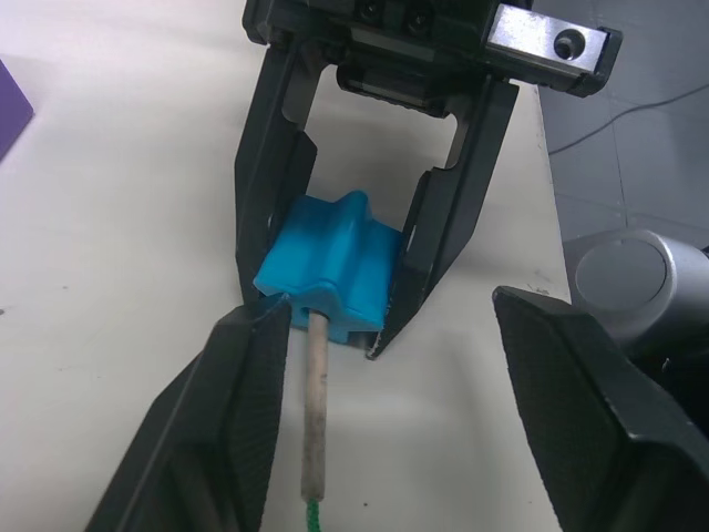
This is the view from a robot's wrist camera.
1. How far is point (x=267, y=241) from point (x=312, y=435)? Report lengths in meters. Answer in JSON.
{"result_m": 0.050}
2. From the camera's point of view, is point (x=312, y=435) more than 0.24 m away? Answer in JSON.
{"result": false}
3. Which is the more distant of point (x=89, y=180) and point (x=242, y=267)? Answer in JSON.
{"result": "point (x=89, y=180)"}
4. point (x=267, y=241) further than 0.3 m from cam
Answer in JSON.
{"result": false}
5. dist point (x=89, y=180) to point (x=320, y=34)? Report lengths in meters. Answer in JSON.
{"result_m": 0.093}
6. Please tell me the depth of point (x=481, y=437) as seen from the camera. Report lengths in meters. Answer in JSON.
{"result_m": 0.116}
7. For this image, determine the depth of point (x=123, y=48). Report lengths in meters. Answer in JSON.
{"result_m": 0.178}
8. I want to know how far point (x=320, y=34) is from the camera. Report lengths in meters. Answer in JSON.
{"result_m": 0.105}
